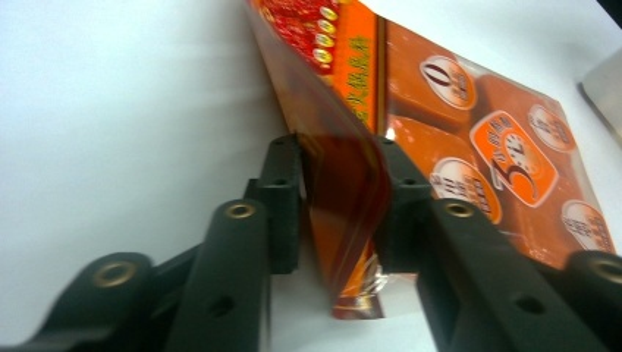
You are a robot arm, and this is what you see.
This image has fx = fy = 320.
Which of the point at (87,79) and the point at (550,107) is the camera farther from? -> point at (550,107)
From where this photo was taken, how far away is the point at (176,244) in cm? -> 10.2
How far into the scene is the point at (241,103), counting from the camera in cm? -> 13.7
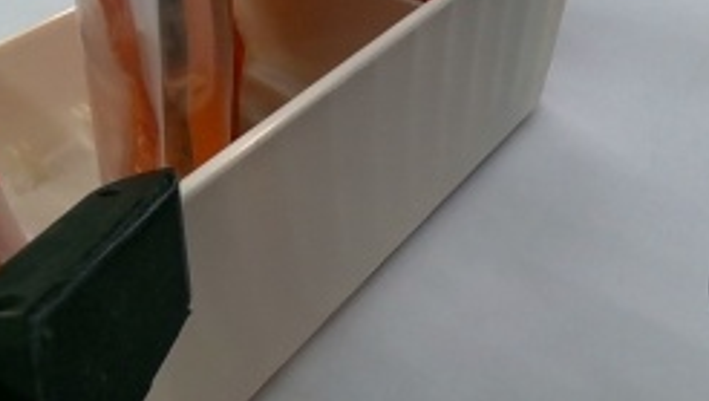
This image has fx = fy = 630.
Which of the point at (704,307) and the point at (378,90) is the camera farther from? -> point at (704,307)
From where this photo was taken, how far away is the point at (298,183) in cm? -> 13.0
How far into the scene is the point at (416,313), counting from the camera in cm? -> 19.1
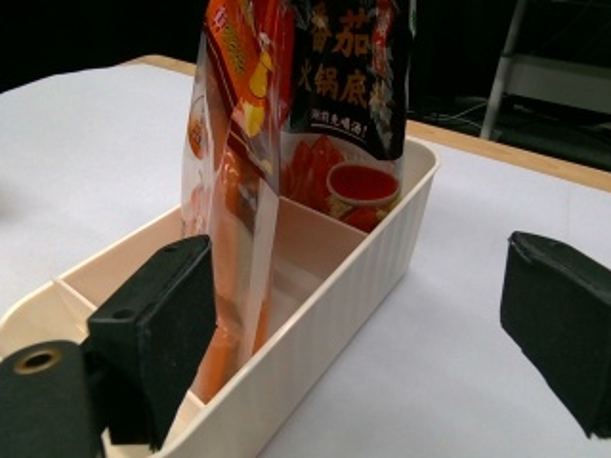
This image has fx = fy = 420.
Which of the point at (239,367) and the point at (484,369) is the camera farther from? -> point at (484,369)
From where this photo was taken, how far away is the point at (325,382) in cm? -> 23.7
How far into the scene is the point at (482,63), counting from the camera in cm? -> 188.4
